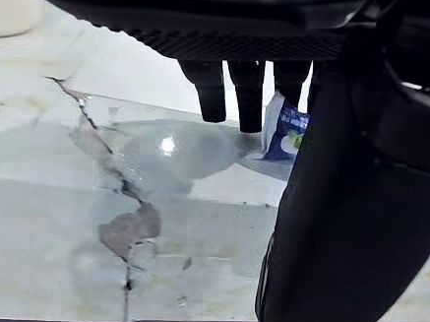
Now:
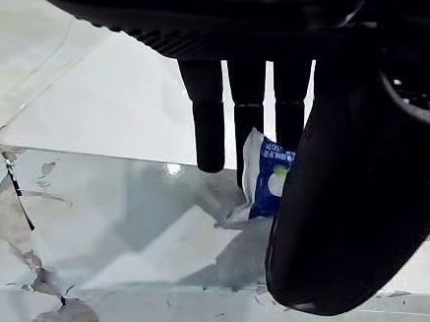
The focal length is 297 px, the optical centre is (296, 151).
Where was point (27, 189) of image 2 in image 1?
[101, 125]
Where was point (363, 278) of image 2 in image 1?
on the gripper
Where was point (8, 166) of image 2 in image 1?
[81, 107]
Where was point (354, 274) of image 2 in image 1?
on the gripper
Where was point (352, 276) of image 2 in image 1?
on the gripper
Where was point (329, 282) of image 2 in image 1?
on the gripper
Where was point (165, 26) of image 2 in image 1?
on the gripper
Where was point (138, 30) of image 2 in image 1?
on the gripper
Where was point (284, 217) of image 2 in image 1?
on the gripper
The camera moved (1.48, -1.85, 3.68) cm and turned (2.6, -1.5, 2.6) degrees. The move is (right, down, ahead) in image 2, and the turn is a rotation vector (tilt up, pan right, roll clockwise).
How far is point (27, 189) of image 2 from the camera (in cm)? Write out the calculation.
Match in image 1: (101, 125)
Lens distortion: small
Corrected for the turn = (101, 125) rotated by (-2.6, 1.5, -2.6) degrees = (112, 147)
Shift in x = 112 − 27 = 85 px
Pixels from centre = 112 − 296 = -184 px
Depth = (focal length × move right − pixels from centre × move ahead) ÷ shift = (297 × 1.48 − (-184) × 3.68) ÷ 85 = (439.56 − (-677.12)) ÷ 85 = 1116.68 ÷ 85 = 13.1 cm
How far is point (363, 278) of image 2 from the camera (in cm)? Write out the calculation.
Match in image 1: it moves with the camera, so can't triangulate
Depth ≈ 6.1 cm
